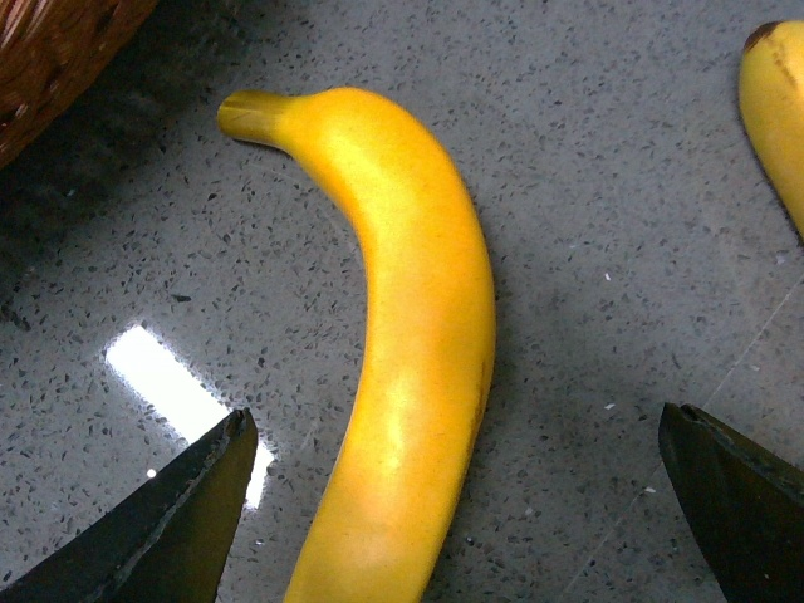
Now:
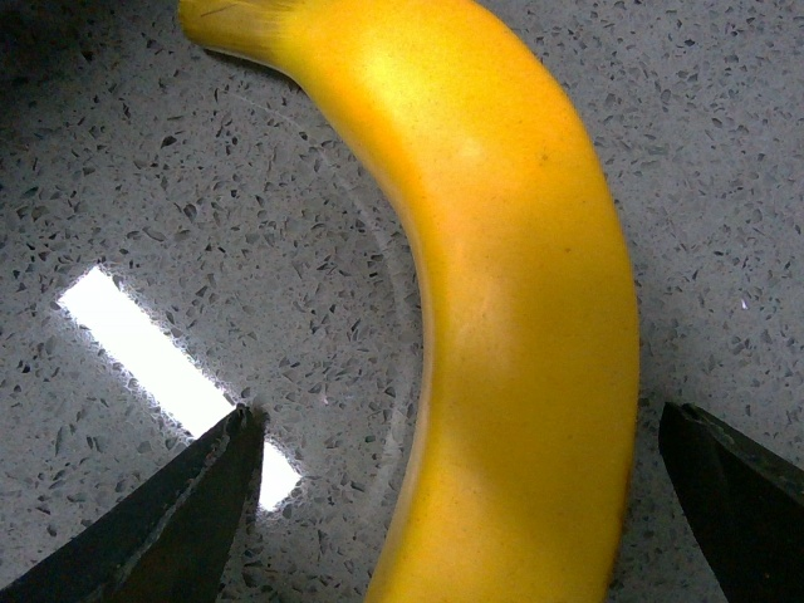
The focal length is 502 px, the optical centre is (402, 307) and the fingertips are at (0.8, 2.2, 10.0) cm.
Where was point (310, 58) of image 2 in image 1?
[295, 139]
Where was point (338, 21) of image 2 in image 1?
[309, 118]
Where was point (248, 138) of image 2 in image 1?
[261, 191]
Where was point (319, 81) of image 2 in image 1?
[300, 153]
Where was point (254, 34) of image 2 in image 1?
[262, 128]
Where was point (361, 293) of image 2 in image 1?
[337, 284]
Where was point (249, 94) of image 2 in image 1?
[261, 163]
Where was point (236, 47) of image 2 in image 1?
[252, 136]
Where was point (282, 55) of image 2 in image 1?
[278, 139]
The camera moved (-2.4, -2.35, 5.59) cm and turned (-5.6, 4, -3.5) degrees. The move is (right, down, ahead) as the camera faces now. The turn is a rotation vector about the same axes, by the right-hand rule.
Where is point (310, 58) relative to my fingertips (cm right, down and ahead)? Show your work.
Match in image 1: (295, 139)
Lens distortion: small
With the camera's turn undone = (295, 139) rotated by (5.6, -4, 3.5) degrees = (265, 71)
Disparity in x = 265 - 310 = -45 px
Pixels from centre = 265 - 402 = -137 px
Depth = (focal length * move right - pixels from centre * move ahead) / disparity = (502 * (-2.4) - (-137) * 5.59) / (-45) = (-1204.8 - (-765.83)) / (-45) = -438.97 / (-45) = 9.8 cm
Right of the camera = (x - centre x) * depth / focal length = (310 - 402) * 9.8 / 502 = -1.8 cm
Down from the camera = (y - centre y) * depth / focal length = (58 - 307) * 9.8 / 502 = -4.9 cm
From the fingertips = (right, down, depth) - fingertips = (-1.8, -4.9, 9.8) - (0.8, 2.2, 10.0) = (-2.6, -7.1, -0.2) cm
Would the fingertips close on that exact spot? no
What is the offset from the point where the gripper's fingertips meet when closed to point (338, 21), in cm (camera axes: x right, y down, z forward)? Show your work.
Match in image 1: (309, 118)
Lens distortion: small
With the camera's turn undone = (309, 118) rotated by (5.6, -4, 3.5) degrees = (281, 49)
Disparity in x = 281 - 338 = -57 px
Pixels from centre = 281 - 402 = -121 px
Depth = (focal length * move right - pixels from centre * move ahead) / disparity = (502 * (-2.4) - (-121) * 5.59) / (-57) = (-1204.8 - (-676.39)) / (-57) = -528.41 / (-57) = 9.3 cm
Right of the camera = (x - centre x) * depth / focal length = (338 - 402) * 9.3 / 502 = -1.2 cm
Down from the camera = (y - centre y) * depth / focal length = (21 - 307) * 9.3 / 502 = -5.3 cm
From the fingertips = (right, down, depth) - fingertips = (-1.2, -5.3, 9.3) - (0.8, 2.2, 10.0) = (-2.0, -7.5, -0.7) cm
Would the fingertips close on that exact spot? no
